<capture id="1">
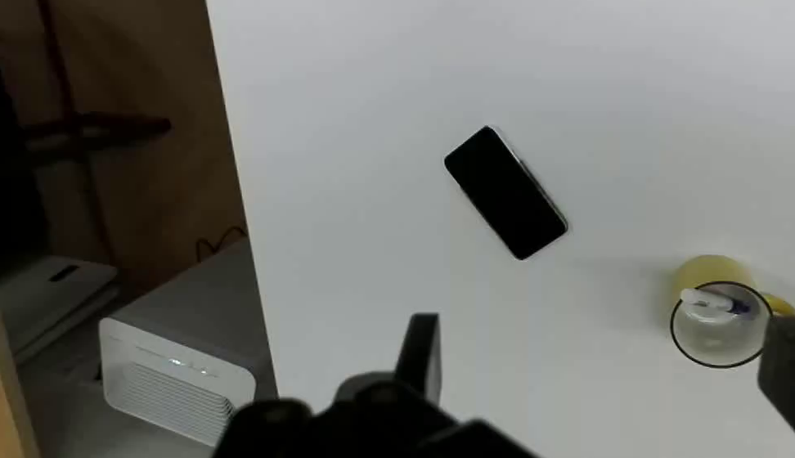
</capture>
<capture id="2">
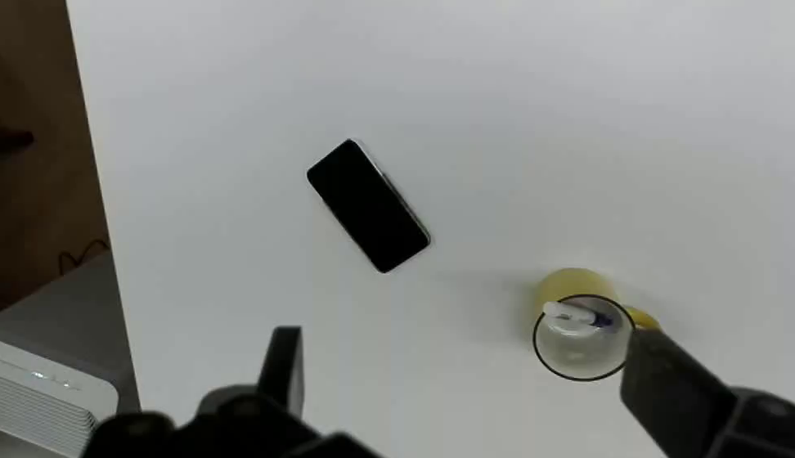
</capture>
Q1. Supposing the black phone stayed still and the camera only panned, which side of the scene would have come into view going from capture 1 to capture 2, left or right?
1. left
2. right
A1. 2.

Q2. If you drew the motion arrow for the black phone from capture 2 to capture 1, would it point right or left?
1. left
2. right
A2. 2.

